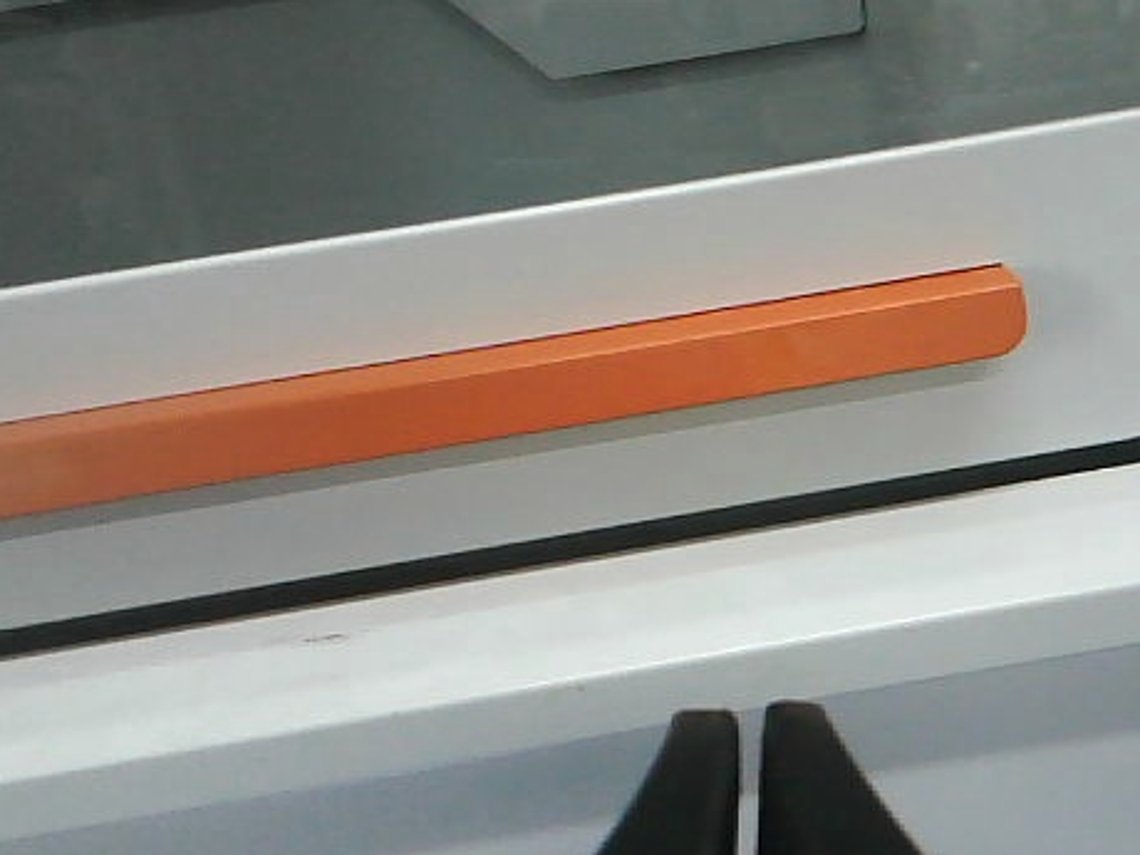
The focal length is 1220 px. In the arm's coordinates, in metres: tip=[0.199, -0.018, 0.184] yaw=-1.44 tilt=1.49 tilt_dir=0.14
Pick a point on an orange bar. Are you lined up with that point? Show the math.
Orange bar: pixel (92, 457)
Spot straight below the gripper: (749, 801)
Error right in the image ≈ -0.191 m
Error up in the image ≈ 0.230 m
Image right, in the arm's axes = (cos(yaw), sin(yaw)) = (cos(-1.44), sin(-1.44)) = (0.130, -0.991)
Image up, in the arm's axes = (-sin(yaw), cos(yaw)) = (0.991, 0.130)
Move = error right × image right + error up × image up = -0.191 × (0.130, -0.991) + 0.230 × (0.991, 0.130) = (0.203, 0.219) m
New position = tip + move = (0.199, -0.018) + (0.203, 0.219) = (0.402, 0.201) m
Distance to move = √(0.203² + 0.219²) = 0.299 m
Lined up (within 0.02 m)? 0.299 ≥ 0.02, so no
